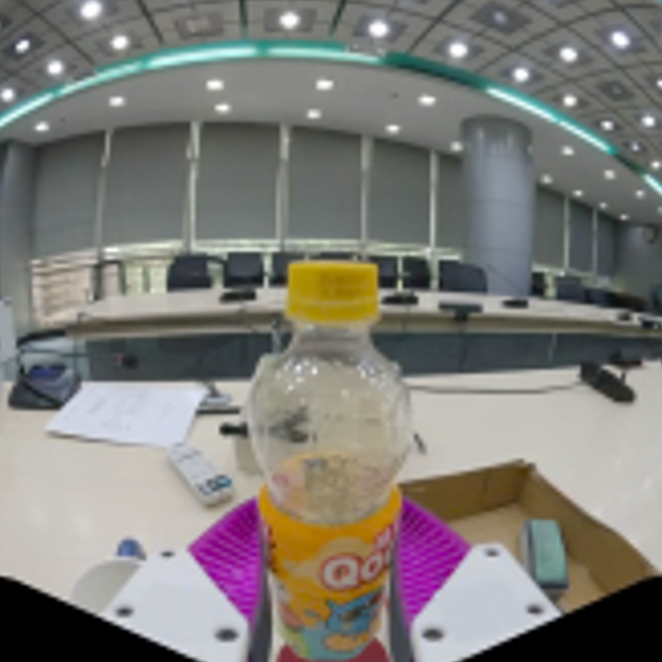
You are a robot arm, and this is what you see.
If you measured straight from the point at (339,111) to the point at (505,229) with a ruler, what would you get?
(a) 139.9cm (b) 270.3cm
(b)
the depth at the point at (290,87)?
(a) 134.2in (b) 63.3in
(a)
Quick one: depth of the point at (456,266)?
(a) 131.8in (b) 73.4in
(a)
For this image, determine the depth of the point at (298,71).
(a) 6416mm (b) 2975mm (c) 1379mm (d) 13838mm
(b)
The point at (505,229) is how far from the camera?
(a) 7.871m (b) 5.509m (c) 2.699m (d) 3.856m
(d)
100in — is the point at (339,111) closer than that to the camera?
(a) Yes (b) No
(b)
